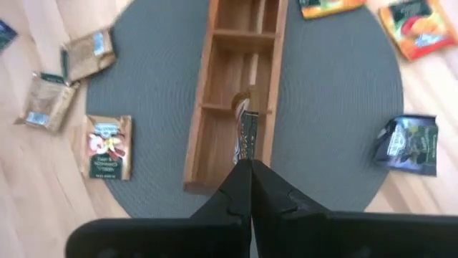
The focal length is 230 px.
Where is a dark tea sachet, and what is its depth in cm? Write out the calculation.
Position in the image: (406, 144)
Edges: (377, 140), (436, 146)
Size in pixels = √((436 − 377)² + (146 − 140)²) = 59 px
True size ≈ 6.4 cm
Depth = focal length × true size ÷ size in pixels = 230 × 6.4 ÷ 59 = 24.9 cm
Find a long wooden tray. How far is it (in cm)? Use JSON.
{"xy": [240, 63], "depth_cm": 27.0}
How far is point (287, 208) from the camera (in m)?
0.06
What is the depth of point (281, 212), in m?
0.06
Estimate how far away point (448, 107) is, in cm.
25.4
